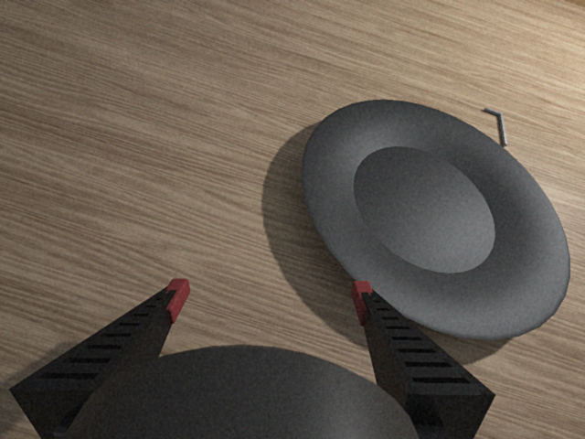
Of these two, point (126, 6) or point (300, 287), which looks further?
point (126, 6)

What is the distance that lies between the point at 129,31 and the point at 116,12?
0.038m

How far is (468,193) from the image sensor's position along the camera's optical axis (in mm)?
245

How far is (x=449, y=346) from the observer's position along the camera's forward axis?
176 millimetres

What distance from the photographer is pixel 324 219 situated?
187 mm

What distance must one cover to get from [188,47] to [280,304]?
0.278 meters

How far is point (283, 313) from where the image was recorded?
0.168 meters

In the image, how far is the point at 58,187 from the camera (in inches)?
7.17

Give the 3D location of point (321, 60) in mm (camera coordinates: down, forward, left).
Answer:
(-184, 318, -33)

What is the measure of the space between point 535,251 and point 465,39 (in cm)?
37.6

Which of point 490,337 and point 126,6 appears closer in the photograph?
point 490,337

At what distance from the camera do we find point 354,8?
40.5cm

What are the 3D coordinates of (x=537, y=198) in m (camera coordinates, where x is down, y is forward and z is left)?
(-0.019, 0.237, -0.212)

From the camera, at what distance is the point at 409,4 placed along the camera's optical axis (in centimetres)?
45.3

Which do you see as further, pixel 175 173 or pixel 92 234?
pixel 175 173

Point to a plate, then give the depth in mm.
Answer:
(436, 219), 223 mm

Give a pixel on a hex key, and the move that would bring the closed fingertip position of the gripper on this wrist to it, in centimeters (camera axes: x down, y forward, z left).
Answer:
(500, 124), offset (-14.1, 18.1, -24.9)

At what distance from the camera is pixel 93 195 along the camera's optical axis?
184mm

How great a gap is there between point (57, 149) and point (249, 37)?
233 millimetres
